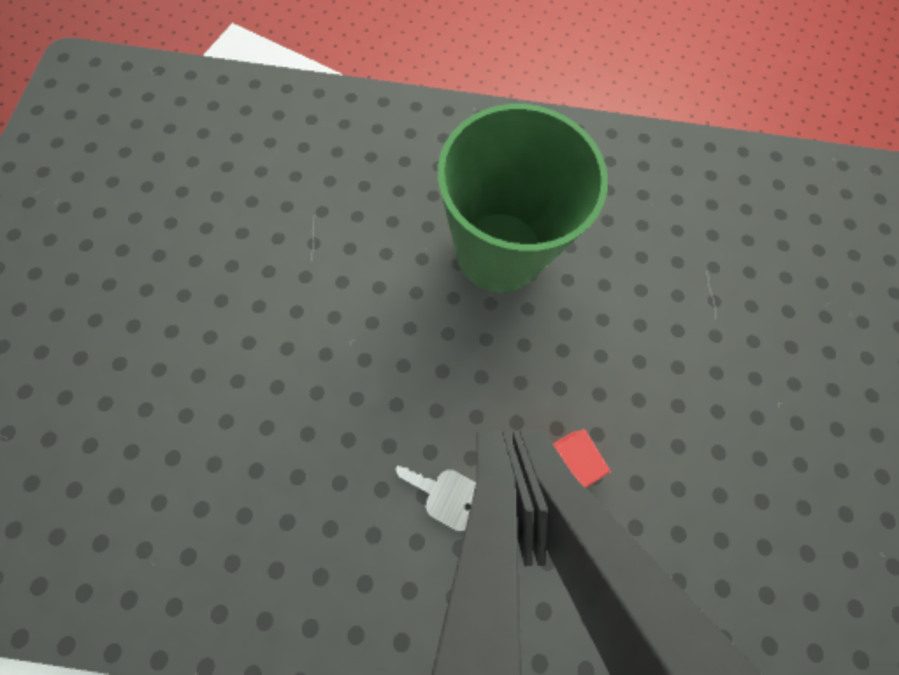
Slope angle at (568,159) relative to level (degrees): 81
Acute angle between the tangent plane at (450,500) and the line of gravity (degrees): 90
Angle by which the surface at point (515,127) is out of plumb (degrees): 9
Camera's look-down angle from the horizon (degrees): 74
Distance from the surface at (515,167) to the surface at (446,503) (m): 0.184
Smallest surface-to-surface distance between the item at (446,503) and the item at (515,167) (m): 0.104
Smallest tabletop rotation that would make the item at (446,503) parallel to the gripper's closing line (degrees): 30
